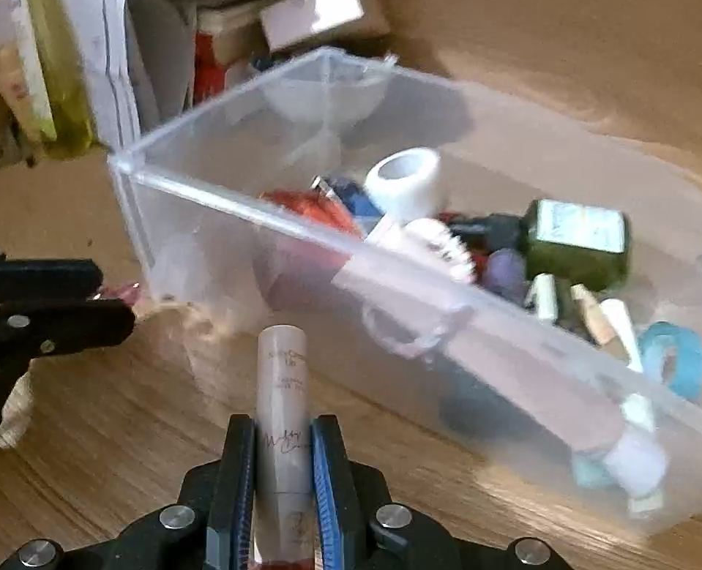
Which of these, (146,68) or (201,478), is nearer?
(201,478)

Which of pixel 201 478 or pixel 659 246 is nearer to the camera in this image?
pixel 201 478

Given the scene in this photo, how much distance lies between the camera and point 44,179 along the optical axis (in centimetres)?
28.1

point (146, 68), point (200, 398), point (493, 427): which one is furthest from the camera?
point (146, 68)

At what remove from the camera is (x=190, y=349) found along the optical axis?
18.5 cm

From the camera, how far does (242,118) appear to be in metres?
0.203

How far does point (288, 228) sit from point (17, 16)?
0.290 m

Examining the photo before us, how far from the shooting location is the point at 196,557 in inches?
2.63

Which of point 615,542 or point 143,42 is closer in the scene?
point 615,542

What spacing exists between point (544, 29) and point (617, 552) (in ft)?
1.057

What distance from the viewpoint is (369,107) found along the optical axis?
10.30 inches

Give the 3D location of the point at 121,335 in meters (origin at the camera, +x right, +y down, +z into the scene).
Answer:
(-0.084, 0.018, 0.151)

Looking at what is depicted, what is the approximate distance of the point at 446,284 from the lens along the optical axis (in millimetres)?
116

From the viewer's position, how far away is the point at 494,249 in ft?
0.715

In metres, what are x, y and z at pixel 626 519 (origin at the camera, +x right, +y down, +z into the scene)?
(0.113, 0.087, 0.136)

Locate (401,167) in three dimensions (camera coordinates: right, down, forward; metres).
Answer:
(0.027, -0.060, 0.227)

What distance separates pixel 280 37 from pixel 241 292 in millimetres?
211

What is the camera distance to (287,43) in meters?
0.283

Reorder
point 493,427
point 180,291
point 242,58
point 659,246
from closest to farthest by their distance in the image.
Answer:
point 493,427
point 180,291
point 659,246
point 242,58

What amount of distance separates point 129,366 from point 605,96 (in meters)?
0.359

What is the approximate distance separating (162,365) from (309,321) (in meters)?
0.070

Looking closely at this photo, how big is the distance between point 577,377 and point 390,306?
0.188 ft

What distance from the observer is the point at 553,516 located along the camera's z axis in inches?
5.64
